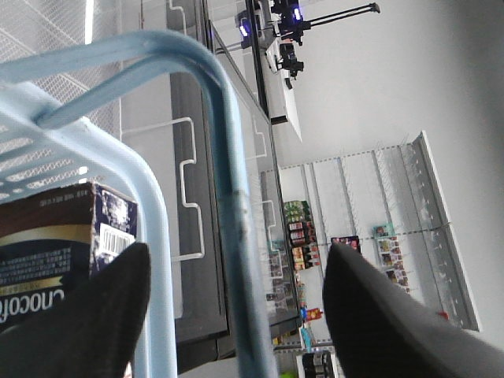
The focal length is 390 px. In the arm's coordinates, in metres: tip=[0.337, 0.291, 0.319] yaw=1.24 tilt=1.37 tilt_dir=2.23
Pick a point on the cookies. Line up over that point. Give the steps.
Cookies: at (60, 233)
Spot straight below the gripper: (243, 268)
Offset right in the picture ≈ 0.042 m, after correcting for the viewing angle (in raw pixels, the point is left of the landing spot)
Offset up in the picture ≈ 0.048 m
Picture right, in the arm's axes = (cos(yaw), sin(yaw)) = (cos(1.24), sin(1.24)) = (0.325, 0.946)
Picture up, in the arm's axes = (-sin(yaw), cos(yaw)) = (-0.946, 0.325)
Move = offset right · picture right + offset up · picture up = 0.042 · (0.325, 0.946) + 0.048 · (-0.946, 0.325) = (-0.032, 0.055) m
New position = tip + move = (0.337, 0.291) + (-0.032, 0.055) = (0.305, 0.346) m
Distance to move = √((-0.032)² + 0.055²) = 0.064 m
Already lined up (within 0.02 m)? 0.064 ≥ 0.02, so no
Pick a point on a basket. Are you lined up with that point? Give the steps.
Basket: at (160, 236)
Spot straight below the gripper: (243, 268)
Offset right in the picture ≈ 0.114 m, after correcting for the viewing angle (in raw pixels, the point is left of the landing spot)
Offset up in the picture ≈ 0.074 m
Picture right, in the arm's axes = (cos(yaw), sin(yaw)) = (cos(1.24), sin(1.24)) = (0.325, 0.946)
Picture up, in the arm's axes = (-sin(yaw), cos(yaw)) = (-0.946, 0.325)
Move = offset right · picture right + offset up · picture up = 0.114 · (0.325, 0.946) + 0.074 · (-0.946, 0.325) = (-0.033, 0.132) m
New position = tip + move = (0.337, 0.291) + (-0.033, 0.132) = (0.304, 0.423) m
Distance to move = √((-0.033)² + 0.132²) = 0.136 m
Lined up (within 0.02 m)? 0.136 ≥ 0.02, so no
